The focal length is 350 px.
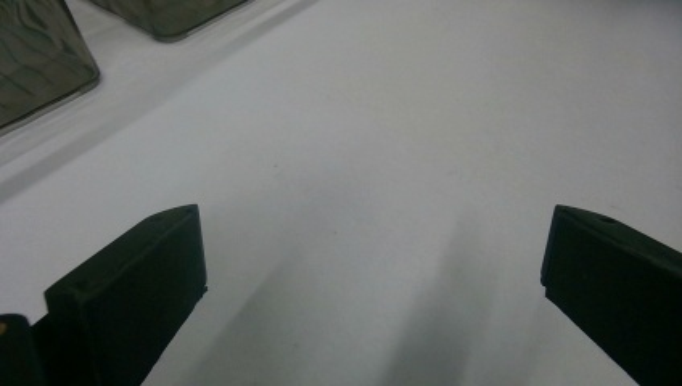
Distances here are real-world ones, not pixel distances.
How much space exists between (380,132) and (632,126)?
0.486ft

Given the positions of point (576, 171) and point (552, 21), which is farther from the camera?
point (552, 21)

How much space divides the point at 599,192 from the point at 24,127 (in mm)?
256

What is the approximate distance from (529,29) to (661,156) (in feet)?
0.40

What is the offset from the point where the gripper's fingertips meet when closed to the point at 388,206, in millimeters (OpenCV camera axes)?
(10, -2, 31)

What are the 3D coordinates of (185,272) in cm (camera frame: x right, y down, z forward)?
(-3.4, 1.7, 7.6)

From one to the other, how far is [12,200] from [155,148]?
51 mm

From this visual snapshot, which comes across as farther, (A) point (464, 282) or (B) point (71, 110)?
(B) point (71, 110)

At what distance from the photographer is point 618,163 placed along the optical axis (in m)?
0.18

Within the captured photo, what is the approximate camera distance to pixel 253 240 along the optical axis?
12.9 centimetres

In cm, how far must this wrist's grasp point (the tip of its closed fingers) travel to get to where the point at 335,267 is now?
2.6

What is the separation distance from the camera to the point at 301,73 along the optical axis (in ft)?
0.62

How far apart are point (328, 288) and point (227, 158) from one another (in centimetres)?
7.1

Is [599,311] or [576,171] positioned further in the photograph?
[576,171]

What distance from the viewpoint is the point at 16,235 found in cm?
12.0

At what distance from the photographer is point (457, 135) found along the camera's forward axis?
0.17 meters

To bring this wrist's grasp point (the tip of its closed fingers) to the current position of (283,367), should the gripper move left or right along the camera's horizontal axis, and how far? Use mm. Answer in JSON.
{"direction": "left", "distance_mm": 27}

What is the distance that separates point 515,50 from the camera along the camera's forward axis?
8.94 inches

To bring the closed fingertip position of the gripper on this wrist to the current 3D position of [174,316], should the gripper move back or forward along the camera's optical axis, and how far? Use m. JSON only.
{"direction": "back", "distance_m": 0.041}

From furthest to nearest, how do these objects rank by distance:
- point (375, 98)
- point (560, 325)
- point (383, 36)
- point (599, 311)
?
point (383, 36) → point (375, 98) → point (560, 325) → point (599, 311)

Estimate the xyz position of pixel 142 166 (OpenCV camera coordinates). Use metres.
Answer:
(-0.081, -0.011, 0.142)

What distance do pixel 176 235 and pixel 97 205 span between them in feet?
0.27

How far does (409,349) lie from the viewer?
0.11 m

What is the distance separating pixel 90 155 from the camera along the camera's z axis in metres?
0.14

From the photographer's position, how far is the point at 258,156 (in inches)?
5.97

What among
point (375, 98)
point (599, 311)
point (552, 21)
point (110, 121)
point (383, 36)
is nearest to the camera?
point (599, 311)

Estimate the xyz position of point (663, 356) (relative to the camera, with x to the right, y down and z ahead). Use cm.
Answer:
(5.6, 2.8, 6.0)
